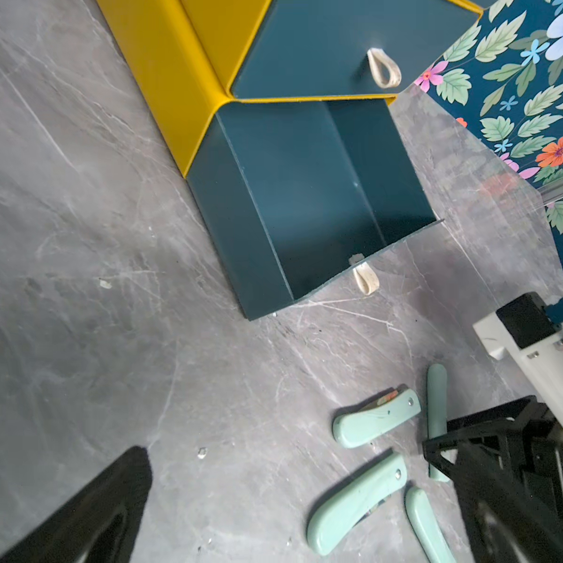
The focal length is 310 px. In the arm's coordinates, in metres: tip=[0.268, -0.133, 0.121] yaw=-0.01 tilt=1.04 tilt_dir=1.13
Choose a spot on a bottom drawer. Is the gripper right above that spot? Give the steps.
Bottom drawer: pixel (302, 177)
Going straight down, the gripper lands at: (194, 451)
Offset right in the image ~ 0.062 m
Offset up in the image ~ 0.206 m
Image right, in the arm's axes = (cos(yaw), sin(yaw)) = (cos(-0.01), sin(-0.01)) = (1.000, -0.010)
Image up, in the arm's axes = (-sin(yaw), cos(yaw)) = (0.010, 1.000)
Move = offset right * image right + offset up * image up = 0.062 * (1.000, -0.010) + 0.206 * (0.010, 1.000) = (0.064, 0.205) m
New position = tip + move = (0.268, -0.133) + (0.064, 0.205) = (0.332, 0.072) m
Length of the move = sqrt(0.064**2 + 0.205**2) = 0.215 m
Lined up (within 0.02 m)? 0.215 >= 0.02, so no
